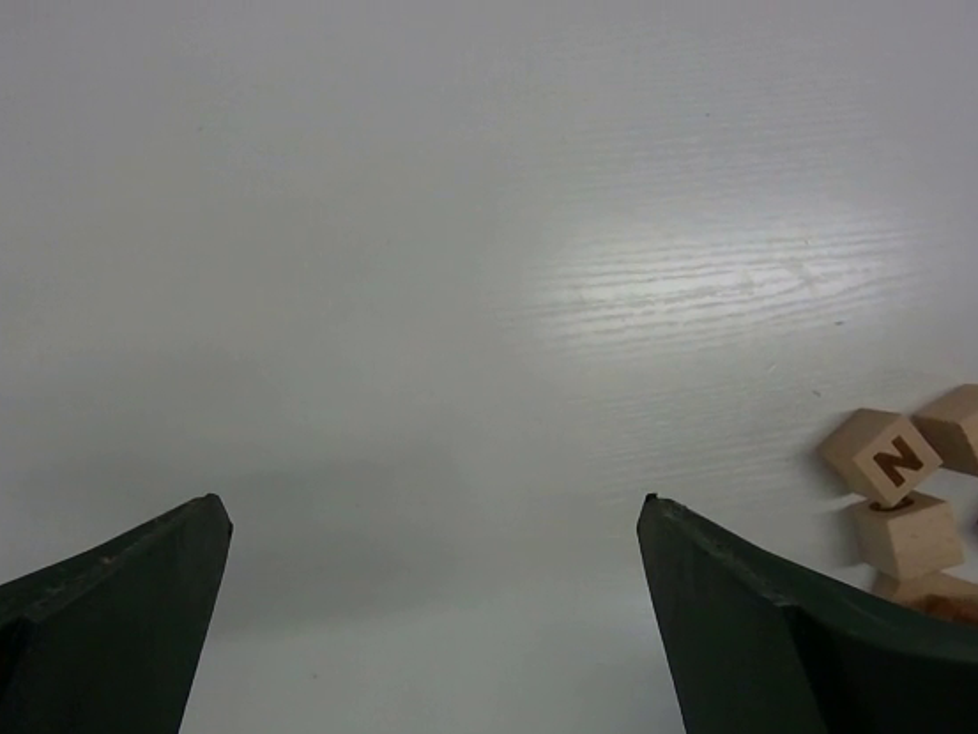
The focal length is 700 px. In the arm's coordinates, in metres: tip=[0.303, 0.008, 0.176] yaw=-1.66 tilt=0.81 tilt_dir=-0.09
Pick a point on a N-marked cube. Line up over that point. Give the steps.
N-marked cube: at (888, 457)
Where the gripper would land: (444, 442)
Gap right in the picture ≈ 0.189 m
Gap up in the picture ≈ -0.005 m
Picture right, in the arm's axes = (cos(yaw), sin(yaw)) = (cos(-1.66), sin(-1.66)) = (-0.089, -0.996)
Picture up, in the arm's axes = (-sin(yaw), cos(yaw)) = (0.996, -0.089)
Move = gap right * picture right + gap up * picture up = 0.189 * (-0.089, -0.996) + (-0.005) * (0.996, -0.089) = (-0.022, -0.188) m
Target = tip + move = (0.303, 0.008) + (-0.022, -0.188) = (0.281, -0.180) m
Distance to move = sqrt((-0.022)^2 + (-0.188)^2) = 0.189 m
Lined up before the move (within 0.02 m)? 0.189 >= 0.02, so no
